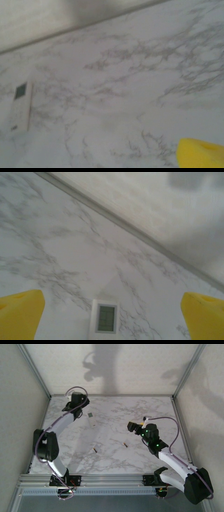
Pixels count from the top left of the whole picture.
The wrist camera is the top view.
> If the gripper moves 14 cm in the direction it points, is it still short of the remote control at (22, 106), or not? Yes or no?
yes
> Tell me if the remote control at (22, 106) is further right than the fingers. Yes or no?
no
